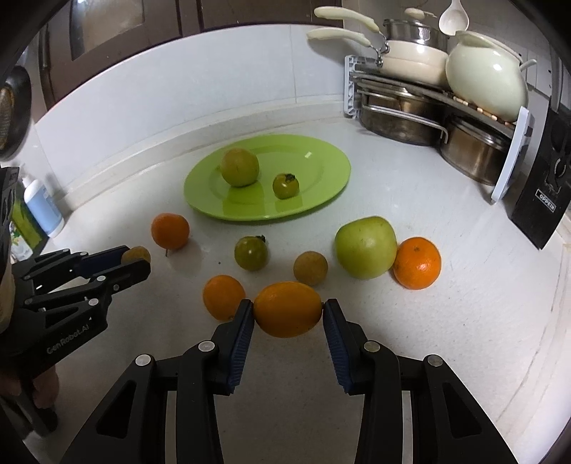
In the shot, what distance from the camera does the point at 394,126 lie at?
0.349 meters

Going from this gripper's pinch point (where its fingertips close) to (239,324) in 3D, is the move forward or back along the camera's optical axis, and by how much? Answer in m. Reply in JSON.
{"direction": "back", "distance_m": 0.035}

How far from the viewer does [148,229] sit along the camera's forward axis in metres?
0.239

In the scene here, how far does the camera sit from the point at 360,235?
14.8 cm

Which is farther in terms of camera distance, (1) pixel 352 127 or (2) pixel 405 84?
(1) pixel 352 127

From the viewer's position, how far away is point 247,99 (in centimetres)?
38.2

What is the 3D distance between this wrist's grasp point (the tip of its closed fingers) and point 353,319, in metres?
0.054

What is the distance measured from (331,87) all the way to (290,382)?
56.5 centimetres

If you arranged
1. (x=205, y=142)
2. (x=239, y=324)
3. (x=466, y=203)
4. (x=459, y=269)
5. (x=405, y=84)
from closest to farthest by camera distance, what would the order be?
(x=239, y=324) → (x=459, y=269) → (x=466, y=203) → (x=405, y=84) → (x=205, y=142)

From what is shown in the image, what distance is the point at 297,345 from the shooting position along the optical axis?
14.2 centimetres

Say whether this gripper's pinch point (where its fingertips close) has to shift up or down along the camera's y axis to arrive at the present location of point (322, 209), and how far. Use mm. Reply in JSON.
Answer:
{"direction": "up", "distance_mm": 75}

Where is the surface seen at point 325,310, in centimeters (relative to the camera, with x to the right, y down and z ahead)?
(1.9, 3.4, 11.1)

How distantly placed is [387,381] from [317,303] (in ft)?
0.203

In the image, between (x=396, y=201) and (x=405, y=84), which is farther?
(x=405, y=84)

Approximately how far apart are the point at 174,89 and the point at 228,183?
271mm

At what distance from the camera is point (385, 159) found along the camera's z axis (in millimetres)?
316

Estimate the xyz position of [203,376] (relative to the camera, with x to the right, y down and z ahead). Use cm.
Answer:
(-2.9, 4.4, 6.0)

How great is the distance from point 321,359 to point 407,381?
3.19 inches

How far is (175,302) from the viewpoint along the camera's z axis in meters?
0.169

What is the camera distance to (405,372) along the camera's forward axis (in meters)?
0.063

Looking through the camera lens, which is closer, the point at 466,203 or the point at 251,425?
the point at 251,425

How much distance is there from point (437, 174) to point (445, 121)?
13.4 centimetres

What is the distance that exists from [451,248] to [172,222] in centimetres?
28.4

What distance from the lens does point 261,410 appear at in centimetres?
11.1

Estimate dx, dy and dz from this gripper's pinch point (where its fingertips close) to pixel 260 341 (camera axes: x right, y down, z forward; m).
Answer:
(-0.022, 0.032, 0.016)

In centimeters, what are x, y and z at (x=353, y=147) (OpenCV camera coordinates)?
(11.2, -17.0, 34.6)

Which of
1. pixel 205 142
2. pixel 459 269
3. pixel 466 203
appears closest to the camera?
pixel 459 269
